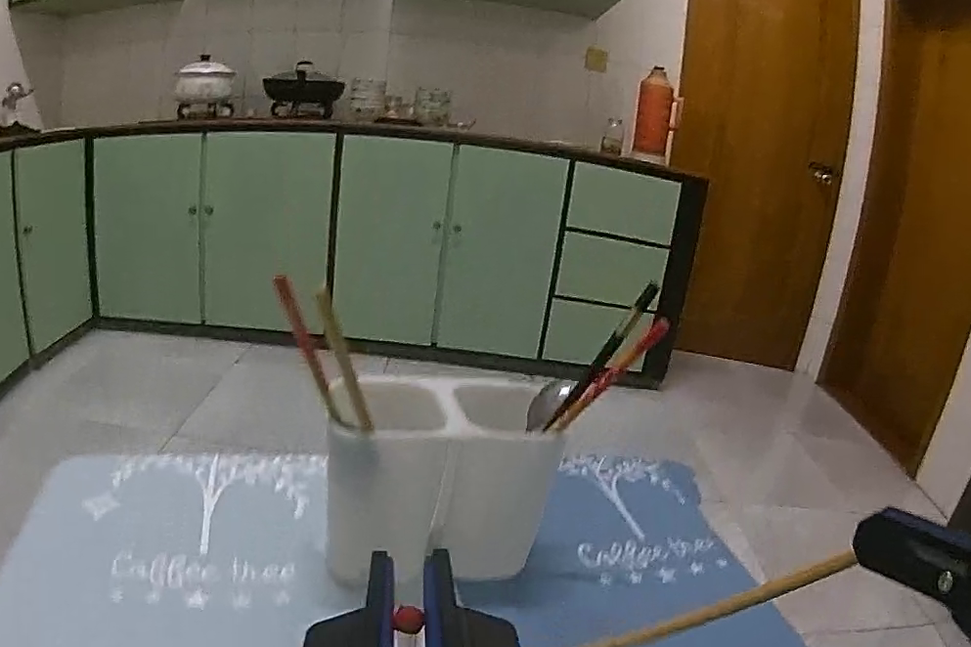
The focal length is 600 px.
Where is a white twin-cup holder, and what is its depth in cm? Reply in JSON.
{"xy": [447, 469], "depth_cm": 35.5}
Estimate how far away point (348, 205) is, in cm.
183.0
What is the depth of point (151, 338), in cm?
205.7
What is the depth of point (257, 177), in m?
1.809
